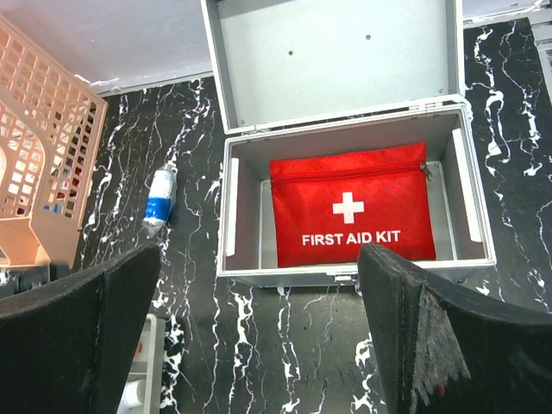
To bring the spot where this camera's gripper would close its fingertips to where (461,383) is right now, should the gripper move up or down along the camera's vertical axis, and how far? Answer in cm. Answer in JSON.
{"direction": "down", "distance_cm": 2.0}

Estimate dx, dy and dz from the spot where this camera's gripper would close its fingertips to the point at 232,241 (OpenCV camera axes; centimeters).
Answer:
(-3.9, 1.7, 21.1)

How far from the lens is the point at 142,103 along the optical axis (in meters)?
0.620

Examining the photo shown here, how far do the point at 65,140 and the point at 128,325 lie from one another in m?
0.550

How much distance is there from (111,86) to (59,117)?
13.9cm

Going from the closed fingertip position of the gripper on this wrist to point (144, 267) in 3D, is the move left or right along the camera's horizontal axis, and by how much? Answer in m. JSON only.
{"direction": "left", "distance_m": 0.043}

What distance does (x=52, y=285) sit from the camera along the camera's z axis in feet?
0.309

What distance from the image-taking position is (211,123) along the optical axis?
1.837ft

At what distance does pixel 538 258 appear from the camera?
0.370 m

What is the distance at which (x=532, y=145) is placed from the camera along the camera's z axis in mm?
409

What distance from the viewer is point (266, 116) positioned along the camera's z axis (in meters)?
0.408

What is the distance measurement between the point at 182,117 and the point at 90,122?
0.178 m

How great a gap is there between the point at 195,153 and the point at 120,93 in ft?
0.771

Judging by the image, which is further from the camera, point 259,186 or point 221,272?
point 259,186

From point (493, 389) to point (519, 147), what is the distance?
44.8 cm

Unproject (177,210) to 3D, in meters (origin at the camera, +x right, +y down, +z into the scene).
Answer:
(-0.154, 0.001, 0.524)

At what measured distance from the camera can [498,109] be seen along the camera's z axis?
434 millimetres

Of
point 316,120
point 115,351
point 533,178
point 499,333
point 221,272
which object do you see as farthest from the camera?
point 533,178

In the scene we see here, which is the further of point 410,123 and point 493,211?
point 493,211

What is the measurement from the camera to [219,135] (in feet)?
1.796

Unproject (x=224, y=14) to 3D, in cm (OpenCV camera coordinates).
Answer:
(-6.0, -22.5, 38.7)

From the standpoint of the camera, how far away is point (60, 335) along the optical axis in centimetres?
7.9

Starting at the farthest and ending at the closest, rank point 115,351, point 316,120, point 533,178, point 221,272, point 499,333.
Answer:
point 533,178 > point 316,120 > point 221,272 > point 115,351 > point 499,333

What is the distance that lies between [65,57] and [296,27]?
467mm

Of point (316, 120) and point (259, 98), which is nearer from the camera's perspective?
point (316, 120)

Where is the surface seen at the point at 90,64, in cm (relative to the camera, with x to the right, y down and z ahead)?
(-34.3, -26.9, 62.0)

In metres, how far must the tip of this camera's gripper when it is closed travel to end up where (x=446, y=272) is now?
0.239
